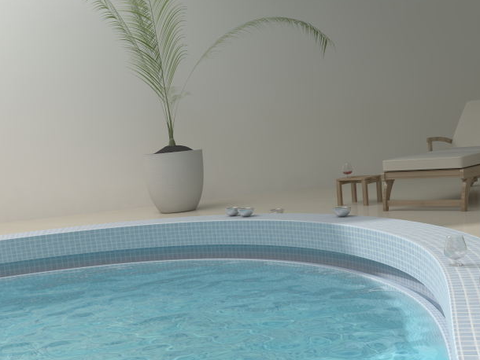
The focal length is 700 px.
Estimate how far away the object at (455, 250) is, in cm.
318.3
